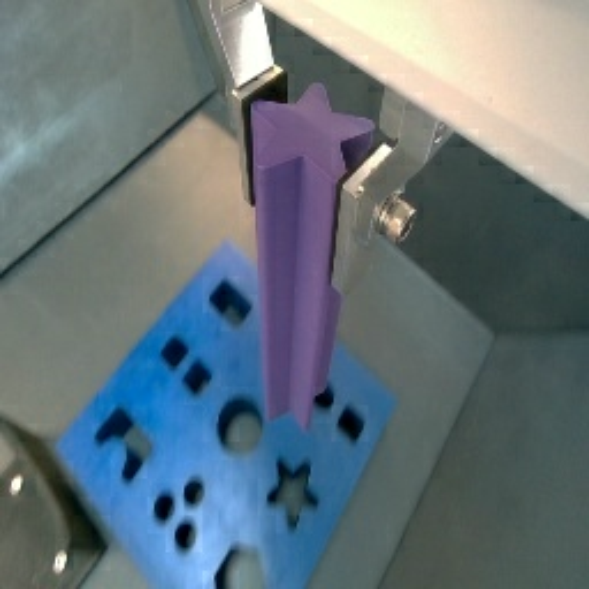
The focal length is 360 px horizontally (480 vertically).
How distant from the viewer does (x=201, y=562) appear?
0.295 metres

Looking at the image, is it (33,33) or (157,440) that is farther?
(33,33)

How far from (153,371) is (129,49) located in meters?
0.363

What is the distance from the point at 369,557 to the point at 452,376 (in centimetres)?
17.9

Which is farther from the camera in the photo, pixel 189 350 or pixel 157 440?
pixel 189 350

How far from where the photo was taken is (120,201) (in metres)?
0.491

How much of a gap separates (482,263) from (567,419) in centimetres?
14.7

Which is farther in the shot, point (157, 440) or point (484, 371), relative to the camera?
point (484, 371)

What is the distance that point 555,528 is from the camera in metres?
0.279

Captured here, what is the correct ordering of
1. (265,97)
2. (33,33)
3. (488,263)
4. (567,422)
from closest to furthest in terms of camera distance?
(265,97) < (567,422) < (488,263) < (33,33)

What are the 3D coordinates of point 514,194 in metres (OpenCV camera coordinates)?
(0.229, -0.076, 0.360)

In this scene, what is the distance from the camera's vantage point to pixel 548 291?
14.80 inches

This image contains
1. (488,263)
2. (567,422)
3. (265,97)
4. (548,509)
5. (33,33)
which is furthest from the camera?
(33,33)

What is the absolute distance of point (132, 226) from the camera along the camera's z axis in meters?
0.477

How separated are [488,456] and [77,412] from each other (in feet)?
1.395

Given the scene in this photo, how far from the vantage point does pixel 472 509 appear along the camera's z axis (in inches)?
12.74

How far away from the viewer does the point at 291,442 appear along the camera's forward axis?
333 mm

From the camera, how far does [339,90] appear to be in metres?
0.442

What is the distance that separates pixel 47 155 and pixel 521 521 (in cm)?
59.5

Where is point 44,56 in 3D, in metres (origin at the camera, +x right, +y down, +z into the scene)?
(-0.308, -0.227, 0.451)

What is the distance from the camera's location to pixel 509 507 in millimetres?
306

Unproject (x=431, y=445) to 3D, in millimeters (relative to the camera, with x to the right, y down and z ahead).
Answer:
(155, 122, 385)

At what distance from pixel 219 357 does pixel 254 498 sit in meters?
0.106
